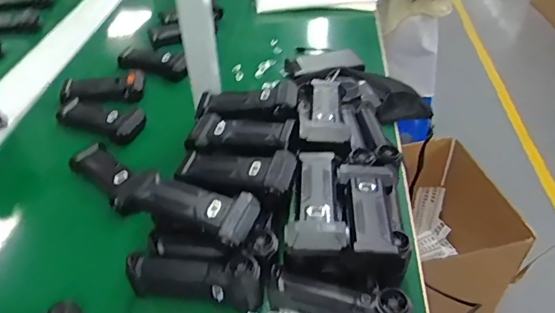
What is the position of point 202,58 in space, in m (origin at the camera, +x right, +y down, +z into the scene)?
(-0.120, -0.156, 0.706)

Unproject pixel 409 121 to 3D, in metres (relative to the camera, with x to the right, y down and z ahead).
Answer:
(0.244, -0.064, 0.814)

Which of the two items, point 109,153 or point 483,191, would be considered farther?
point 483,191

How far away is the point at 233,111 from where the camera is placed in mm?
685

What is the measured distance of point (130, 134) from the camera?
30.84 inches

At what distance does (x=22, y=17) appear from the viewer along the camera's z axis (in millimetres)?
1122

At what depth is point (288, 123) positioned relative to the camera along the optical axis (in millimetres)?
631

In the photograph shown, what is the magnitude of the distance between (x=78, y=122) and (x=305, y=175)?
1.563 ft

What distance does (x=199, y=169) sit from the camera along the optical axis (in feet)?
1.927

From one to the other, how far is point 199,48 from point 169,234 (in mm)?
311

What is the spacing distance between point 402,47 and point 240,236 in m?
1.246

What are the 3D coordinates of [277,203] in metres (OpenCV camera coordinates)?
(0.000, 0.061, 0.577)

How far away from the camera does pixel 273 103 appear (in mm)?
681

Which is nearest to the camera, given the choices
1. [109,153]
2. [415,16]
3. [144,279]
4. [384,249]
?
[384,249]

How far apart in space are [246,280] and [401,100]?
1.531 ft

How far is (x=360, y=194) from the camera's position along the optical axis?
1.778 ft

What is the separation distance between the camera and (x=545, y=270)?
1.251m

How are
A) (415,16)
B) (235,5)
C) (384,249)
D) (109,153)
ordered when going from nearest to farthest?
(384,249), (109,153), (235,5), (415,16)

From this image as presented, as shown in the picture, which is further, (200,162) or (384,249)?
(200,162)

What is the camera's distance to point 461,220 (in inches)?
50.05

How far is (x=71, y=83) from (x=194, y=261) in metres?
0.548

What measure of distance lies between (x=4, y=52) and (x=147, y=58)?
39.1cm

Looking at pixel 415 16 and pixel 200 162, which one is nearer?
pixel 200 162
